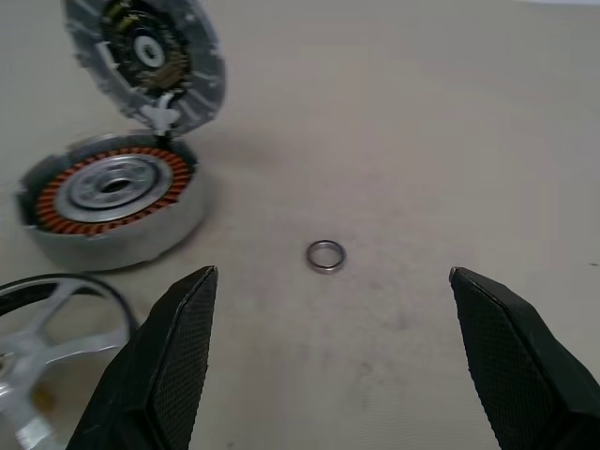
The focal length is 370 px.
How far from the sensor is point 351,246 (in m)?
0.184

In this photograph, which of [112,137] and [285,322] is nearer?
[285,322]

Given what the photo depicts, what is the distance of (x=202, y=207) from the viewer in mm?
197

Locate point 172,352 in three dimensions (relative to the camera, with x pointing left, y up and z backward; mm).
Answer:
(23, -25, -70)

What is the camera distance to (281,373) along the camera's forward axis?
13.1cm

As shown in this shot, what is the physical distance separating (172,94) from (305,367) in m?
0.161

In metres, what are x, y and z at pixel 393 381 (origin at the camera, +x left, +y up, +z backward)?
(-0.035, -0.056, -0.129)

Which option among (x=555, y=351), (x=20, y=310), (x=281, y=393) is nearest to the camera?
(x=555, y=351)

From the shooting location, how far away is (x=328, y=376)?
0.132 meters

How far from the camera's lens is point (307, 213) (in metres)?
0.203

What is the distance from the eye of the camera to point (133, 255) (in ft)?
0.565

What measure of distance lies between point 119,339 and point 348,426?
80 mm

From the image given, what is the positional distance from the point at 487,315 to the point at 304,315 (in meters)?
0.083

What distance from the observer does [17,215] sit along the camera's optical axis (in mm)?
213

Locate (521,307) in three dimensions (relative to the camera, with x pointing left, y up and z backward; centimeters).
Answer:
(-4.8, -1.9, -7.8)

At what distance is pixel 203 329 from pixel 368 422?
6.6 cm

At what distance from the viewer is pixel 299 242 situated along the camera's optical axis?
18.6 centimetres

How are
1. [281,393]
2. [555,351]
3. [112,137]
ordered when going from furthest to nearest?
[112,137], [281,393], [555,351]

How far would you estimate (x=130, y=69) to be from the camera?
0.204 meters

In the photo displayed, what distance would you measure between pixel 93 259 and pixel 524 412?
6.78 inches

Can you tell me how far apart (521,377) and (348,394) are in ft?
0.227

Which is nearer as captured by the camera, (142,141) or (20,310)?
(20,310)

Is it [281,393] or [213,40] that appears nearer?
[281,393]
